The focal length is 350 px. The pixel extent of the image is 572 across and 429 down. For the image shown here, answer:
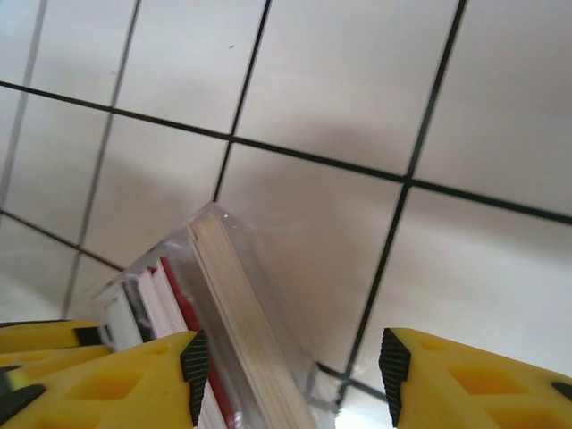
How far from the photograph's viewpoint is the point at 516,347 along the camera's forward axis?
14.4 centimetres

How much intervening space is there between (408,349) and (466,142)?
0.113 m

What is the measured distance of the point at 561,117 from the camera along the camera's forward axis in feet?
0.461

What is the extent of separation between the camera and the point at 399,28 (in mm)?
166

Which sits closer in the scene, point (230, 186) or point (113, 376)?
point (113, 376)

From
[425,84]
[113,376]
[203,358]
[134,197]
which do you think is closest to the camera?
[113,376]

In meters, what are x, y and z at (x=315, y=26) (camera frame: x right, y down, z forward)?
(0.016, -0.100, 0.183)

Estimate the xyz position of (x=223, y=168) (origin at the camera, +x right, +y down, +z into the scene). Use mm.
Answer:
(-35, -29, 202)

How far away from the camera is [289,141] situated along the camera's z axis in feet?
0.613

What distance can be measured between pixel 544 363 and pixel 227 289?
5.12 inches

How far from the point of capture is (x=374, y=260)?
0.168 m

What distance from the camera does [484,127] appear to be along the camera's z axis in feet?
0.496

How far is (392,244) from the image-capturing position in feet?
0.541

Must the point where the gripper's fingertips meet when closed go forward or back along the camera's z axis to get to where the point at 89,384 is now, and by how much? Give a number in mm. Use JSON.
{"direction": "back", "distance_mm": 25}

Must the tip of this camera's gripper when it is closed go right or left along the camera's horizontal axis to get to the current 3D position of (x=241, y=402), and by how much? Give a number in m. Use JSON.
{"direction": "left", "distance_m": 0.018}

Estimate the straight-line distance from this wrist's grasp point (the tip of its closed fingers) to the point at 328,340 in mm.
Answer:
89

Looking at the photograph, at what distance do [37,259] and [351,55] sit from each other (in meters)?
0.265

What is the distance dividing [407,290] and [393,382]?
3.24 inches

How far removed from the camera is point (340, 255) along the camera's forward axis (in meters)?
0.175

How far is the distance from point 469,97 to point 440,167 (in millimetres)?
33

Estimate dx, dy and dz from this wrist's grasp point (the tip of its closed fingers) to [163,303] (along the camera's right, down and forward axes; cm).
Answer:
(-5.3, 0.1, 5.3)

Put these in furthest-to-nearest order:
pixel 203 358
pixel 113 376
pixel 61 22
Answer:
pixel 61 22
pixel 203 358
pixel 113 376

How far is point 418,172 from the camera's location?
6.35 inches

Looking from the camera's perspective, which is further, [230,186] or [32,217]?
[32,217]

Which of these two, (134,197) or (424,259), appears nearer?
(424,259)

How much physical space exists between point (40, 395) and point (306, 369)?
130mm

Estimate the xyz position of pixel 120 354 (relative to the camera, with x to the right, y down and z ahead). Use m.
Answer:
(-0.036, 0.030, 0.076)
